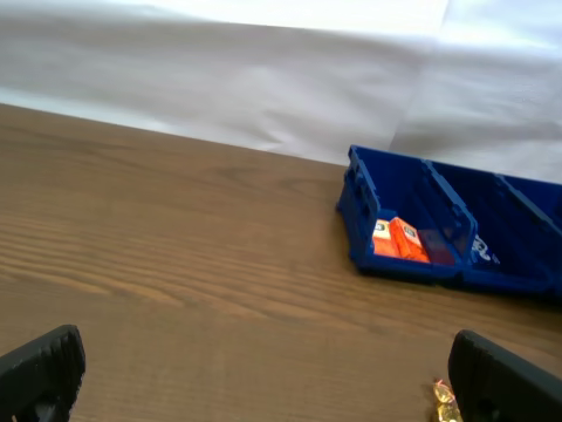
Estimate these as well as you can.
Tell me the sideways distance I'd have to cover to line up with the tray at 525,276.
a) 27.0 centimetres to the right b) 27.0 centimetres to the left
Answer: a
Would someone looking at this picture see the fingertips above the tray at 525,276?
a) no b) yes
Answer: a
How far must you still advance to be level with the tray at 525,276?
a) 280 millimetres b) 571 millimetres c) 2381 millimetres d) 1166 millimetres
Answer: a
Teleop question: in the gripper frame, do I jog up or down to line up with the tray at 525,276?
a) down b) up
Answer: a
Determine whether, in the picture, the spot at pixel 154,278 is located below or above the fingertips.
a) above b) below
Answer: a
